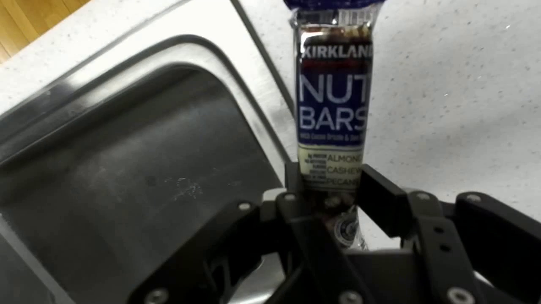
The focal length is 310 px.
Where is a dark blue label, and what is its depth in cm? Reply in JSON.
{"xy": [331, 102], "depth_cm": 12.9}
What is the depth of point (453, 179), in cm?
29.5
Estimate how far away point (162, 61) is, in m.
0.30
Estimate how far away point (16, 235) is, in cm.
41.2
